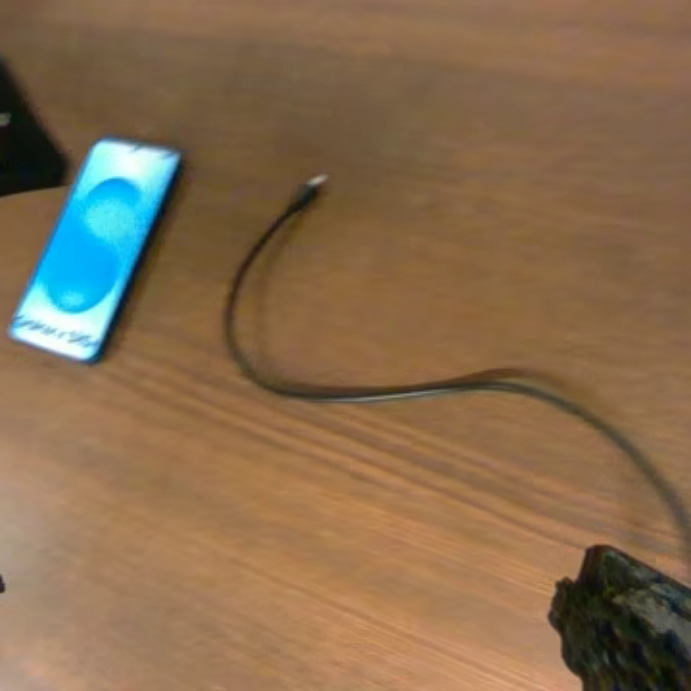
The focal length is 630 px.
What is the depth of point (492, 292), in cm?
35.8
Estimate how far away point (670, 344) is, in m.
0.326
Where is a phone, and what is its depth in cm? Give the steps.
Position in the image: (68, 309)
Opposite edges: (52, 350), (138, 143)
Span in the image = √((138 - 52)² + (350 - 143)²) = 224 px
Physical span ≈ 15.8 cm
Distance from the camera = focal length × physical span / span in the image = 630 × 15.8 / 224 = 44.4 cm
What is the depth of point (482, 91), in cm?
39.8
